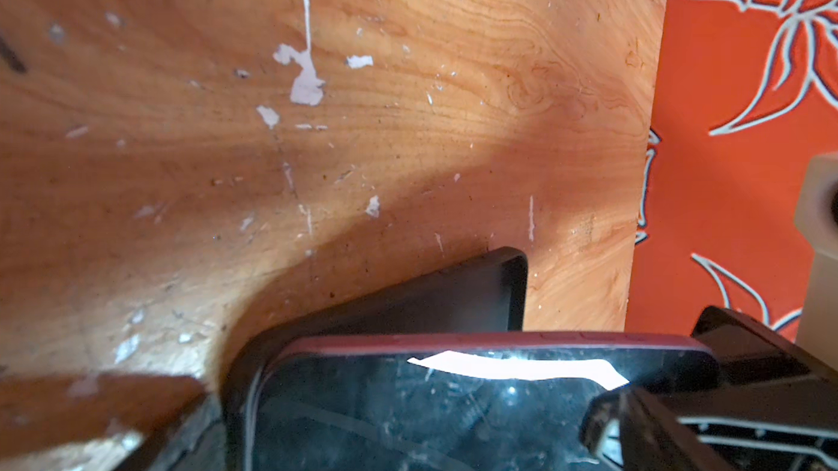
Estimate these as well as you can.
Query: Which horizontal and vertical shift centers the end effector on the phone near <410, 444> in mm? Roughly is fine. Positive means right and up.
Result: 0, -21
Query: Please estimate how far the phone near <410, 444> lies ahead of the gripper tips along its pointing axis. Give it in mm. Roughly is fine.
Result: 7
